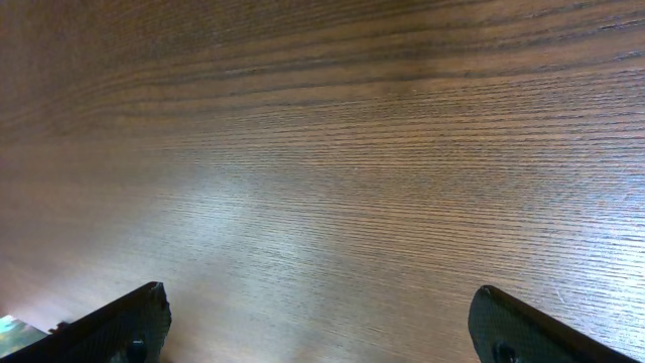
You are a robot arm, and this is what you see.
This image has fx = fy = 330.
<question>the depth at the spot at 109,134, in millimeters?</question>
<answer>around 285 millimeters</answer>
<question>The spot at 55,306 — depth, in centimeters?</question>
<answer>around 53.7 centimeters</answer>
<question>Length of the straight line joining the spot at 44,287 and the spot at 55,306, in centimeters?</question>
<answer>around 3.6 centimeters</answer>
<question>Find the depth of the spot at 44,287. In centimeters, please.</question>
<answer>around 52.9 centimeters</answer>
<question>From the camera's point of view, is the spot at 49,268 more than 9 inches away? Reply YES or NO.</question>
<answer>YES</answer>
